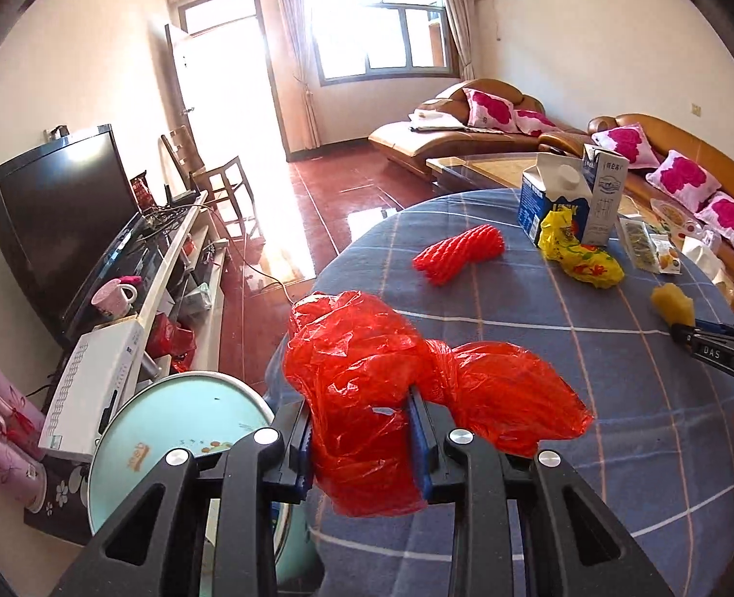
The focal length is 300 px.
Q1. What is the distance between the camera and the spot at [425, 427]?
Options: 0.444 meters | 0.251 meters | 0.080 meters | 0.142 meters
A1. 0.080 meters

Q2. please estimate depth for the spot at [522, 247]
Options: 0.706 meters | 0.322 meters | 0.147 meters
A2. 0.322 meters

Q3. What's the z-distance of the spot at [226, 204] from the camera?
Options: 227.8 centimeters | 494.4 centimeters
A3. 227.8 centimeters

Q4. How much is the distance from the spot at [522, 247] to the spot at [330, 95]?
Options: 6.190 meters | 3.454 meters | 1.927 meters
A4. 3.454 meters

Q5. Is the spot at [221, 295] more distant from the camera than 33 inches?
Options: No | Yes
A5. Yes

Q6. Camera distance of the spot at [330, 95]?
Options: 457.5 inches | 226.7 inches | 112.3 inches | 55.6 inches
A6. 112.3 inches

